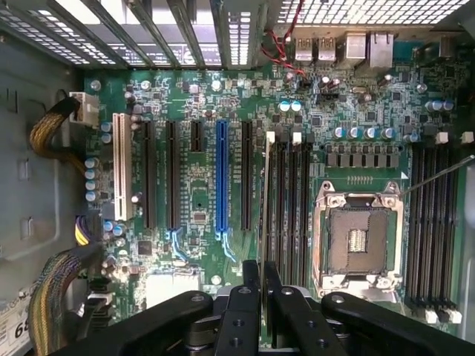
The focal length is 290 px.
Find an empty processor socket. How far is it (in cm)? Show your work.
Location: (358, 240)
Edges: (314, 239), (401, 241)
Span in the image = sqrt((401 - 314)**2 + (241 - 239)**2) = 87 px
True span ~ 7.6 cm
Depth = focal length * true span / span in the image = 290 * 7.6 / 87 = 25.3 cm
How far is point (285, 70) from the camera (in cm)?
24.0
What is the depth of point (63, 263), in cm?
17.4
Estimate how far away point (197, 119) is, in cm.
24.4
